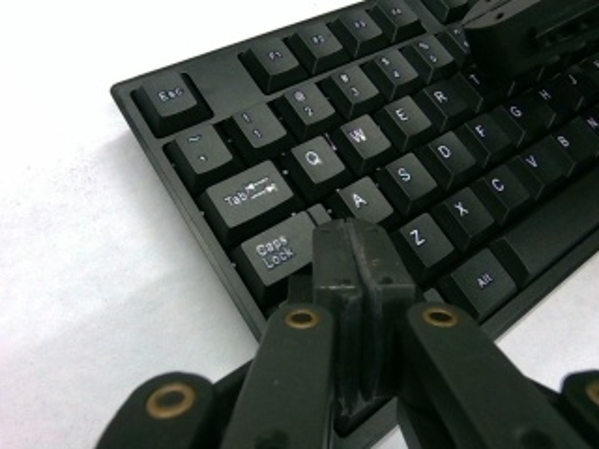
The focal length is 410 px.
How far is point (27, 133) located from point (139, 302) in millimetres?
71

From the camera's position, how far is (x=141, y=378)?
111mm

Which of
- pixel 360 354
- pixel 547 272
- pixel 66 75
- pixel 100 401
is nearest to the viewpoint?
pixel 360 354

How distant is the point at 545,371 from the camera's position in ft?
0.426

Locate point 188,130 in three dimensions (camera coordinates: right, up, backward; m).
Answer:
(-0.034, 0.029, -0.125)

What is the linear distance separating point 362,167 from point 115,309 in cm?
8.5

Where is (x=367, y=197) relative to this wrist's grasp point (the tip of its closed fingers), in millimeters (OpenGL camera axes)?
(7, 16, -10)

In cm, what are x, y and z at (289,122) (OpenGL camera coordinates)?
(-0.3, 3.3, -13.3)

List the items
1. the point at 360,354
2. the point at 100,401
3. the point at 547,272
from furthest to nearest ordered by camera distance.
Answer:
the point at 547,272
the point at 100,401
the point at 360,354

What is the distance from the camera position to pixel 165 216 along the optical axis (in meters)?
0.132

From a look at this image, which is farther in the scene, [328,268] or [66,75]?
[66,75]

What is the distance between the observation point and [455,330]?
6.1 centimetres

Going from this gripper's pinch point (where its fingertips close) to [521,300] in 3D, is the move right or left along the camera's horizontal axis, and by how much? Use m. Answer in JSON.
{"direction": "right", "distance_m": 0.055}

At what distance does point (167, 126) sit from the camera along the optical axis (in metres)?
0.124

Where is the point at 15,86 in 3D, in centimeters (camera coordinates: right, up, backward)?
(-9.8, 4.8, -14.3)

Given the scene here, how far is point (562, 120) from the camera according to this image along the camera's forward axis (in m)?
0.156

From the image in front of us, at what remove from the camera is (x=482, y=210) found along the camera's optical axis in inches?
5.06

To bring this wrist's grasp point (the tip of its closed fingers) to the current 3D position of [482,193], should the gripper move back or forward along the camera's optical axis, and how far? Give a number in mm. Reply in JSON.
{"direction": "forward", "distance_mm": 20}

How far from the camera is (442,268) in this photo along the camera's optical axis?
0.122 meters

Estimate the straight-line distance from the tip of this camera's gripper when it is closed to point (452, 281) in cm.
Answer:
3.3

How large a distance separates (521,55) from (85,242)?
0.155 metres

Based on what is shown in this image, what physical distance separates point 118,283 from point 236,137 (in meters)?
0.056

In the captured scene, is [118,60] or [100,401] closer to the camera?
[100,401]

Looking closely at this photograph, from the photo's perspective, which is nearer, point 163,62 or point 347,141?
point 347,141

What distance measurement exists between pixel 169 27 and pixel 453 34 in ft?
0.374

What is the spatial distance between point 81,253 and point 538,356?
0.149 meters

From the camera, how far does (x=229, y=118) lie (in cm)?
12.7
